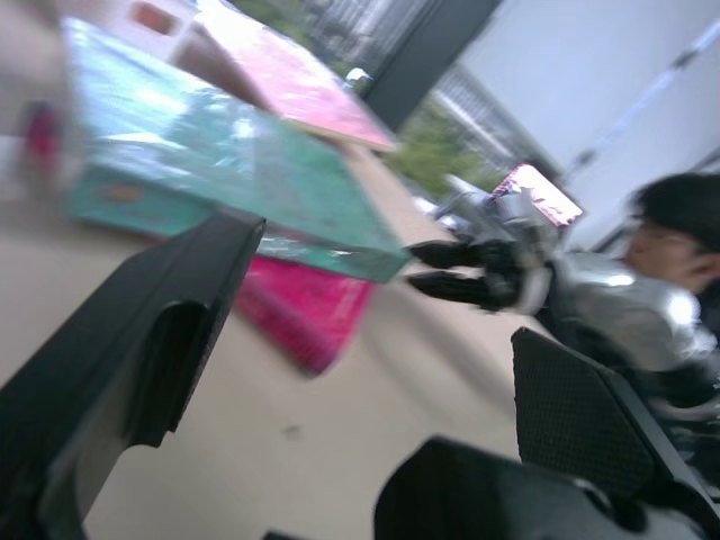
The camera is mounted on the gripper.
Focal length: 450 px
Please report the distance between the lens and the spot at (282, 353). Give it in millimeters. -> 256 millimeters.
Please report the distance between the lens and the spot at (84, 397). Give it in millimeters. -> 56 millimeters.
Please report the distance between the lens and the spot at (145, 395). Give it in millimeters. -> 65 millimeters.
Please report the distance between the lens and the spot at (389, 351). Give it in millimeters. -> 329 millimeters.
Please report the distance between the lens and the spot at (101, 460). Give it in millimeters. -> 61 millimeters.
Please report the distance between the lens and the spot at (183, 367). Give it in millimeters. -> 67 millimeters.
